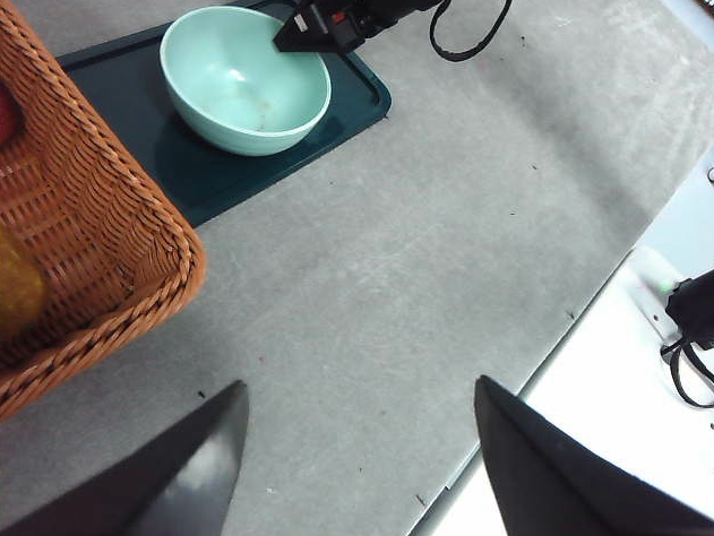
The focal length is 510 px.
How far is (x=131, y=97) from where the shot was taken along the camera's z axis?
1.296ft

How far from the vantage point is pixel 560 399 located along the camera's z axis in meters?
0.41

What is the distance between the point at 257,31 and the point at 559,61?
1.315ft

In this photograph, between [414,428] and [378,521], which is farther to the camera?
[414,428]

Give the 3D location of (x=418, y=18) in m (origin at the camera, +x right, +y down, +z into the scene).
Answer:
(0.067, -0.274, 0.567)

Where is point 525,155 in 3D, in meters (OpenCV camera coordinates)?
(0.175, -0.117, 0.532)

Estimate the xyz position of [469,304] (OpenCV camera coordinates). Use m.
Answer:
(0.093, 0.031, 0.424)

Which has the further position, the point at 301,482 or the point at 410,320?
the point at 410,320

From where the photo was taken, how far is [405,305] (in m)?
0.40

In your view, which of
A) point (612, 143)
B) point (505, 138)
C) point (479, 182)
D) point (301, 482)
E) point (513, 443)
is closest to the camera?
point (513, 443)

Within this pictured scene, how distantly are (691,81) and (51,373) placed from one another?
85.2 centimetres

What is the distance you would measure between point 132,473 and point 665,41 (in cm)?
91.3

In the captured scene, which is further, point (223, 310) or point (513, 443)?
point (223, 310)

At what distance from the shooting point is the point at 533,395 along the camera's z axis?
1.329 feet

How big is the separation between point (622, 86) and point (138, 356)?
2.133 ft

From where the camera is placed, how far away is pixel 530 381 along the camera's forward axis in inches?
16.33

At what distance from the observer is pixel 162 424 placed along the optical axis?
30.7 centimetres

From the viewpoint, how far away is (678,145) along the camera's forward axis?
64.5cm

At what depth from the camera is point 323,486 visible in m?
0.32

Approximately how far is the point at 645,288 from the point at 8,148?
1.771ft

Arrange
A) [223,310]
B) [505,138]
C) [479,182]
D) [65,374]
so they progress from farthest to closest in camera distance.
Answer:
[505,138] > [479,182] > [223,310] > [65,374]

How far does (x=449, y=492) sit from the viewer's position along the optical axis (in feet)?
1.15

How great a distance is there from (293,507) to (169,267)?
162mm
